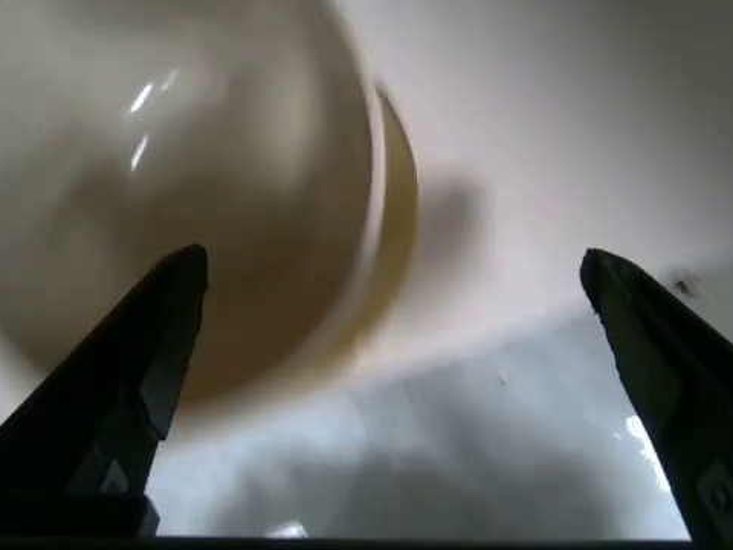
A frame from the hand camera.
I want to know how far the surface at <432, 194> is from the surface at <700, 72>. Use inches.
They're about 4.3 in apart.
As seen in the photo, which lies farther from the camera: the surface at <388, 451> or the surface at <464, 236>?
I think the surface at <388, 451>.
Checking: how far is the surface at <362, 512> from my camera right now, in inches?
I'd estimate 25.7 in.
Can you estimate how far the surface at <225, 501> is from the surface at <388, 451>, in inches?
Somewhere around 9.7 in.
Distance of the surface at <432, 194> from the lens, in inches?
The depth is 8.3 in.
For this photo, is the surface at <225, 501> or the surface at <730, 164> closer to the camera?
The surface at <730, 164>.
